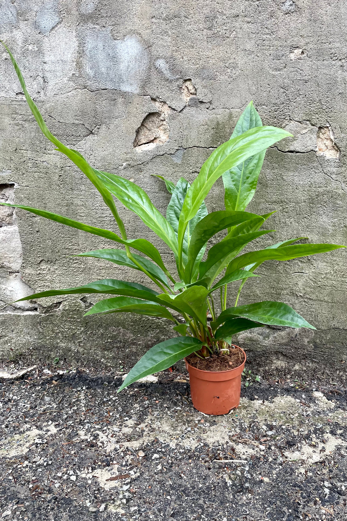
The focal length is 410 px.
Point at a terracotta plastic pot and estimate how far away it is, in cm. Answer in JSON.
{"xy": [215, 388], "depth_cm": 87.0}
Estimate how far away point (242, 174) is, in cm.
86.7
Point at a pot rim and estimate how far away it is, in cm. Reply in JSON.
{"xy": [220, 371], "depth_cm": 84.9}
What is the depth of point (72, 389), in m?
1.014
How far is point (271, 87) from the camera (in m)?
0.951
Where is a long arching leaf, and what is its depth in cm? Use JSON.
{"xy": [101, 289], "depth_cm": 83.0}
